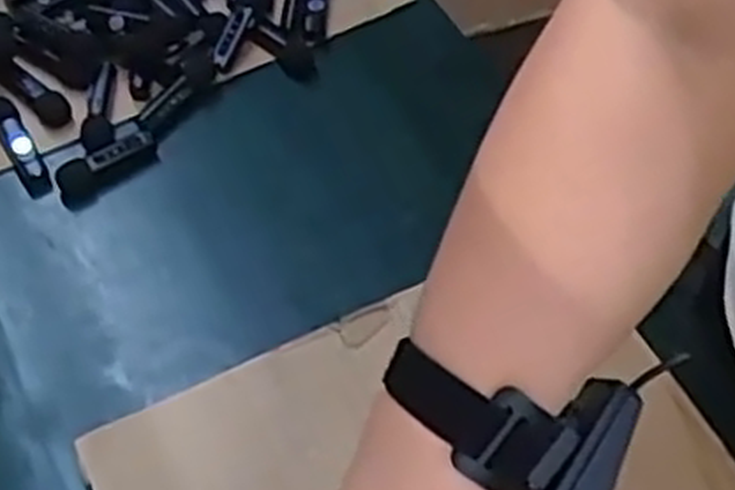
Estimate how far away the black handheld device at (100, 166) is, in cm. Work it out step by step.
Opposite edges: (60, 195), (151, 134)
Physical size ~ 6.9 cm
Size in the image = sqrt((151 - 60)**2 + (195 - 134)**2) = 110 px
Focal length ~ 1030 px
Distance = focal length * physical size / size in the image = 1030 * 6.9 / 110 = 64.6 cm
